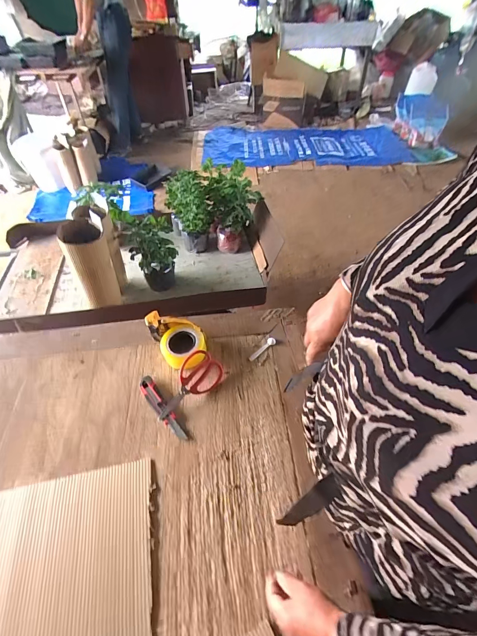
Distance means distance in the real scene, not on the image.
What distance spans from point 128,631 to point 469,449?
64.1 cm

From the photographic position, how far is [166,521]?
0.62 metres

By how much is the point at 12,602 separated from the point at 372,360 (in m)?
0.75

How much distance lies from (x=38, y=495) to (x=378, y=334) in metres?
0.74

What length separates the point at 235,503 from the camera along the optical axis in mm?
635

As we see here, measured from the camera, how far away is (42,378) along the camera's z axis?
2.659 ft

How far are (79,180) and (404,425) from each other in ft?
8.94

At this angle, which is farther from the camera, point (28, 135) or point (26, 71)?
point (28, 135)

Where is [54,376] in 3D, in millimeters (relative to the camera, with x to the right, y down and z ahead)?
(-469, 150, 815)

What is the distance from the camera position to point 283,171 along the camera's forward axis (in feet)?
8.60

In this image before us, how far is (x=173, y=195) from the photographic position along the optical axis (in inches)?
52.84

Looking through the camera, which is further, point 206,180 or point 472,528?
point 206,180

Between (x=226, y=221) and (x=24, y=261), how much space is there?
2.746ft

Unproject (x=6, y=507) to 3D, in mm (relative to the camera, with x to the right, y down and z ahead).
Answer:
(-467, 382, 642)

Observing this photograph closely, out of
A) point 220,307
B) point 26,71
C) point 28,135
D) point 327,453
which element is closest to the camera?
point 327,453

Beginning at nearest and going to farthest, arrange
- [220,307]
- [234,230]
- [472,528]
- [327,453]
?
[472,528] → [327,453] → [220,307] → [234,230]

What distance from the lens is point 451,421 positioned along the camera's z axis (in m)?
0.19

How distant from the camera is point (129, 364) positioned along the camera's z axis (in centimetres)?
83.1

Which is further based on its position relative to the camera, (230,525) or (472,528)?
(230,525)

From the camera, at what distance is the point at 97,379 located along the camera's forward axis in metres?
0.81

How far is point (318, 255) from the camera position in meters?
2.12

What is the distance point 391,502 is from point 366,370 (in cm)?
9.3

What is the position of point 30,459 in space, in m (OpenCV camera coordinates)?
(-0.451, 0.305, 0.691)
